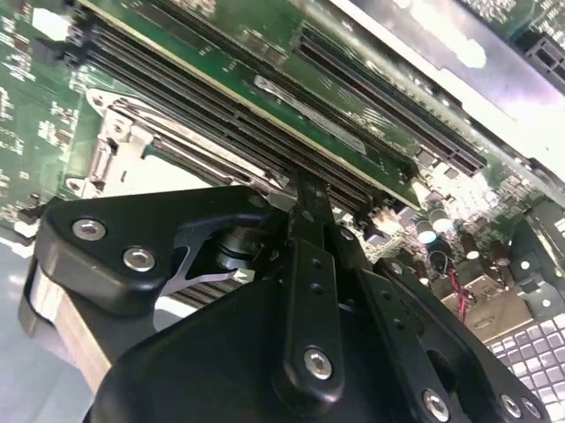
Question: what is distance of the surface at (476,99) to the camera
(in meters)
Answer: About 0.063 meters

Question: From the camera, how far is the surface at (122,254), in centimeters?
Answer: About 7.0 centimeters

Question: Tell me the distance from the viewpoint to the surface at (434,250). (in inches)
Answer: About 7.1 inches

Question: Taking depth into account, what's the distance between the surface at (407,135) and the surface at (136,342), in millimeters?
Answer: About 128 millimeters

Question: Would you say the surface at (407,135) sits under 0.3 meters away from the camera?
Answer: Yep

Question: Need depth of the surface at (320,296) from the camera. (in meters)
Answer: About 0.080 meters

